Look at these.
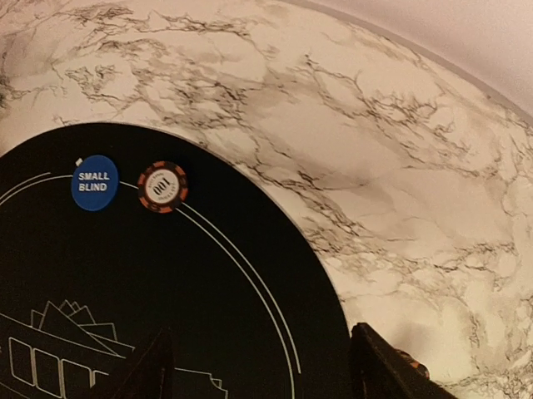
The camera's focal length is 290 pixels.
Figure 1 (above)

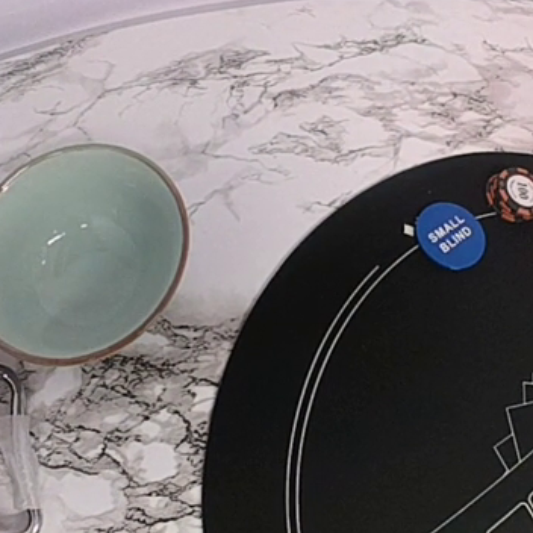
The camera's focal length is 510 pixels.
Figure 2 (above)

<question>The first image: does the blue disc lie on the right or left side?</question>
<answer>Left.</answer>
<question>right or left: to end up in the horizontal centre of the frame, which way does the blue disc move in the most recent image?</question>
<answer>Left.</answer>
